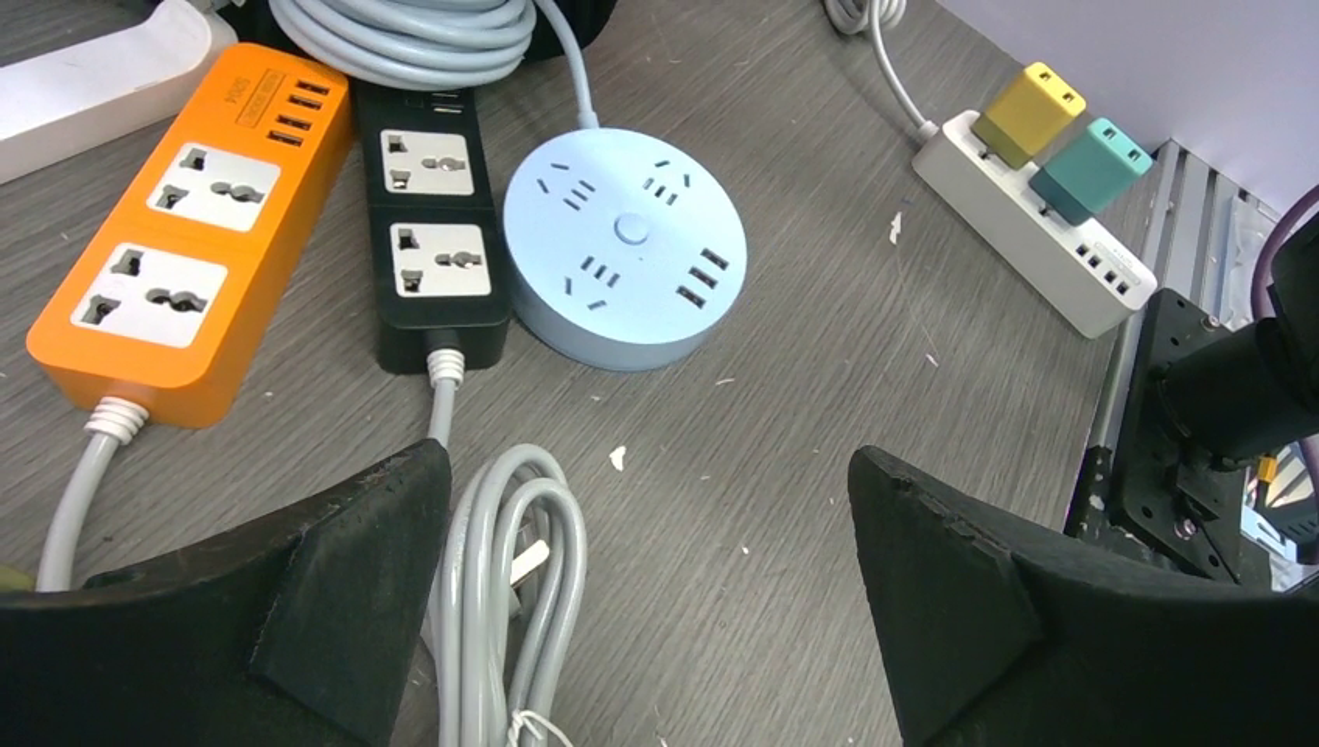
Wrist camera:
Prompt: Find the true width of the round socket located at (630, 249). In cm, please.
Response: 10.6

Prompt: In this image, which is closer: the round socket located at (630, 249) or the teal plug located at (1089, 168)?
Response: round socket

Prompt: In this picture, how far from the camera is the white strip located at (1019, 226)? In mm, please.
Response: 400

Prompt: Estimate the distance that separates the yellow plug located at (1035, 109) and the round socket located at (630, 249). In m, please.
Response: 0.269

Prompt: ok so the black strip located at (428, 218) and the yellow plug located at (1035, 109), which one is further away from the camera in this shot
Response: yellow plug

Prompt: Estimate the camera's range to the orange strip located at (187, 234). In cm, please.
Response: 22.7

